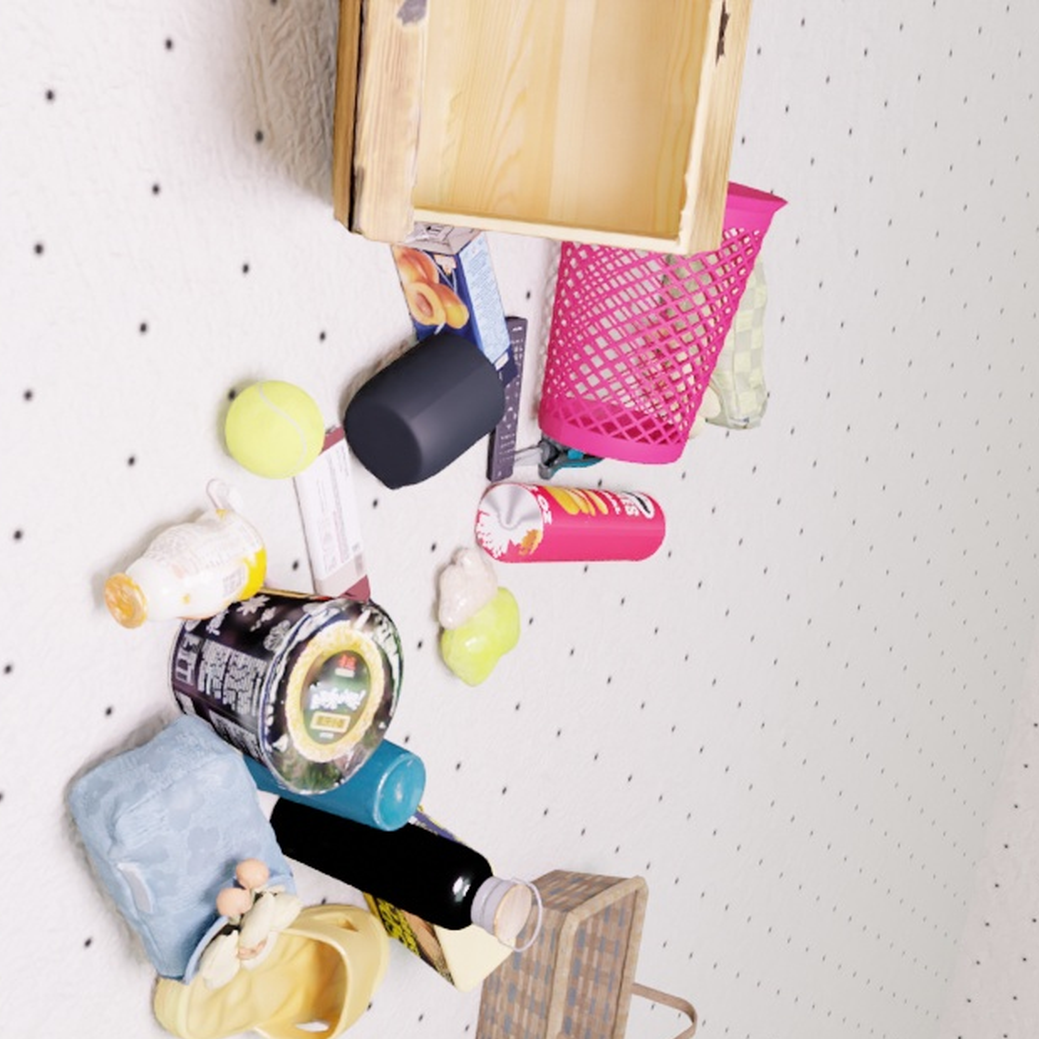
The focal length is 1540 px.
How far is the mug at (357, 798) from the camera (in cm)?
112.3
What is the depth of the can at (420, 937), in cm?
127.9
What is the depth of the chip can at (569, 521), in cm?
136.2
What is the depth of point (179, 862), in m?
0.969
